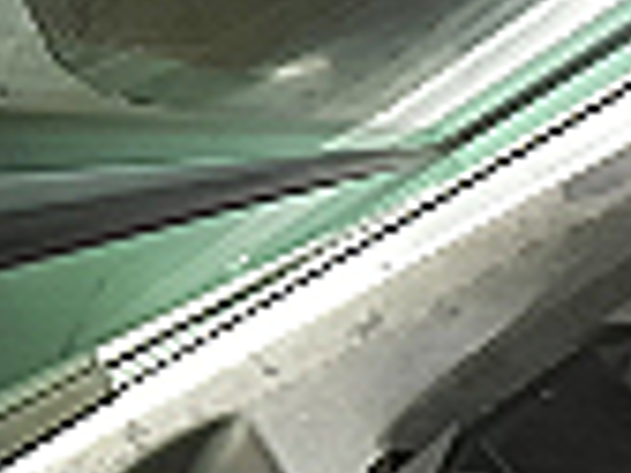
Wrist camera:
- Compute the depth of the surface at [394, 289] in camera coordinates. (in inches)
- About 42.9 inches.
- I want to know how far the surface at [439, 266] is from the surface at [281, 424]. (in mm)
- Somewhere around 392 millimeters.
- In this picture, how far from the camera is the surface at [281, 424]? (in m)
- The camera is 1.192 meters from the surface at [281, 424].
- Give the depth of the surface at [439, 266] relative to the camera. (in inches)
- About 41.8 inches from the camera.
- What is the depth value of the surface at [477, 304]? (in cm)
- Depth: 105.4 centimeters.
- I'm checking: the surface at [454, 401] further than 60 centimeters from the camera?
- yes
